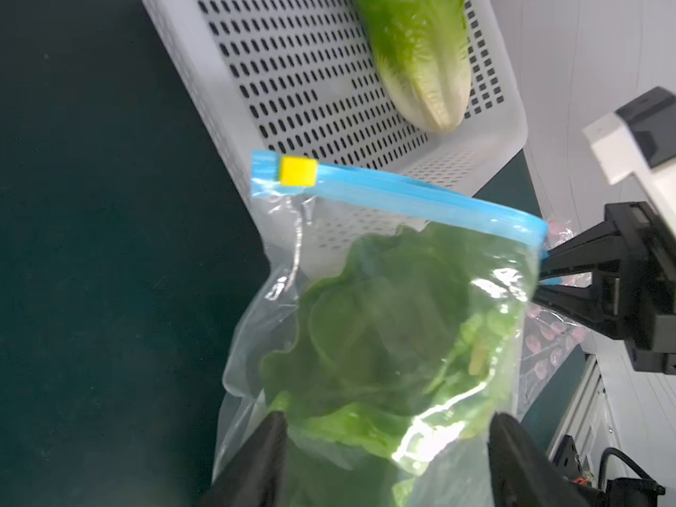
How far must the end effector move forward until its tips are level with the blue zip strip at (347,182)? Use centimeters. Digits only.
6.3
Please estimate how far the smooth yellow plastic slider lies ahead of the gripper tips along its pointing axis. Use centimeters. Digits only.
6.0
To aim at the blue zip strip at (347,182), where should the TCP go, across and up or down? Use centimeters. Digits only. Count right and up as positive.
(-1.6, +4.2)
Figure out the distance from the fingertips to the smooth white perforated plastic basket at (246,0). Use centimeters. Digits only.
32.9
How far must the arm move sideways so the gripper is aligned with the smooth yellow plastic slider? Use centimeters. Digits only. Use signs: + is right.
-3.3
Find the gripper-frame vertical offset from the pointing axis to the smooth yellow plastic slider. Use centimeters. Digits only. Use signs: + is up.
+4.9
